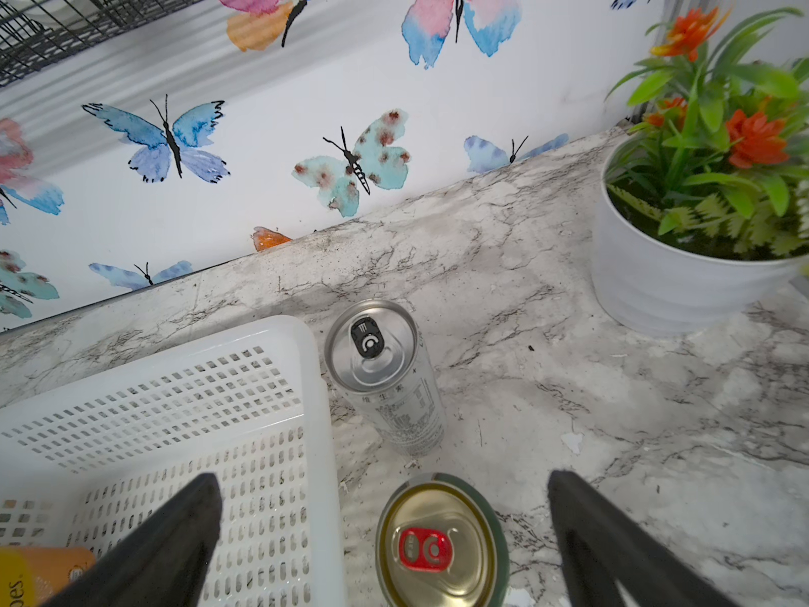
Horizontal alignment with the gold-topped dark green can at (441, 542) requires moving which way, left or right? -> For the gold-topped dark green can at (441, 542), it's right.
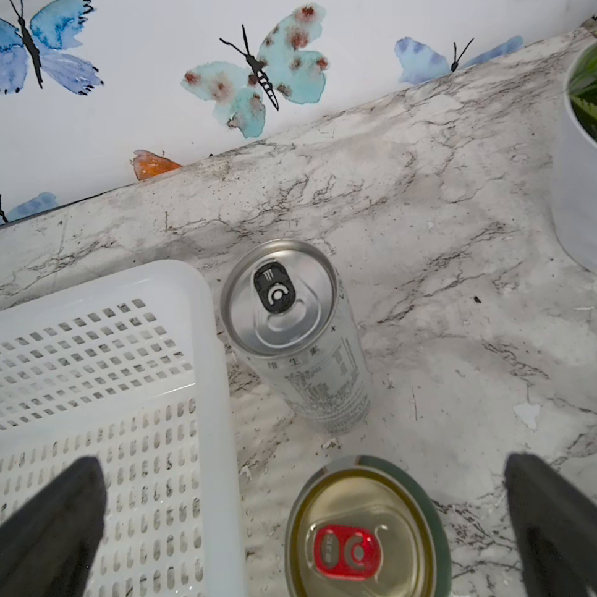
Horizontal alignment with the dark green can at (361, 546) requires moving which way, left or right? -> For the dark green can at (361, 546), it's right.
